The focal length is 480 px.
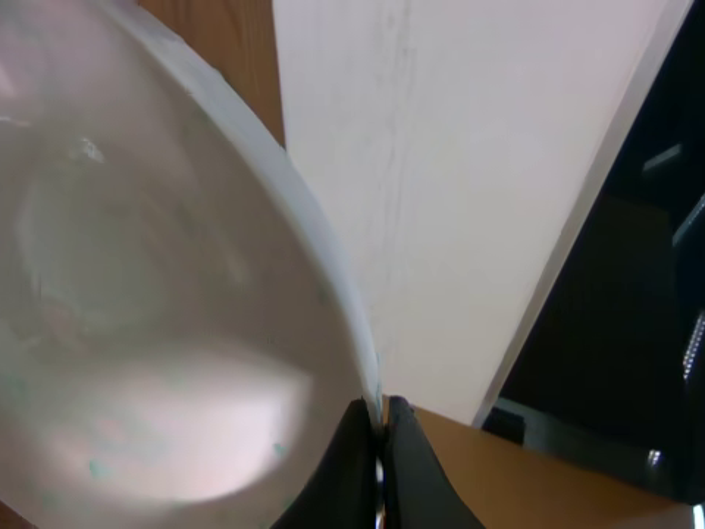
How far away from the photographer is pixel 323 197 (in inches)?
25.36

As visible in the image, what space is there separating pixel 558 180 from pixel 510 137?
7.0 cm

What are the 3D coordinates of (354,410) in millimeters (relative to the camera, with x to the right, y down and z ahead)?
(0, 26, 84)

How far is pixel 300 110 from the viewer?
559mm

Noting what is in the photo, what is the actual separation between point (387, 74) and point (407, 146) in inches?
3.29

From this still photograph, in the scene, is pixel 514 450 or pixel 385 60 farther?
pixel 514 450

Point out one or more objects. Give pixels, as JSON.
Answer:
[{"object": "held plate", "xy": [110, 279]}]

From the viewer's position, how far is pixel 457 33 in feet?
1.394

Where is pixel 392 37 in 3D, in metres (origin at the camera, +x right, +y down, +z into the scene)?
(0.039, -0.217, 0.452)

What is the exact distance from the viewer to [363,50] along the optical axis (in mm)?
474

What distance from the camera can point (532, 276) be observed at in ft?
1.957

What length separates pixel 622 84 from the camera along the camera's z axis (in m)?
0.404

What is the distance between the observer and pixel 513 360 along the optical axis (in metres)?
0.735

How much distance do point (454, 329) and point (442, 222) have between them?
214 mm

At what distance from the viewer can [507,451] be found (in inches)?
35.72

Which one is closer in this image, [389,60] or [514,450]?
[389,60]

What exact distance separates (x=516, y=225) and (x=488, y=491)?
0.527 meters

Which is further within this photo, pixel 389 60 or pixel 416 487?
pixel 389 60
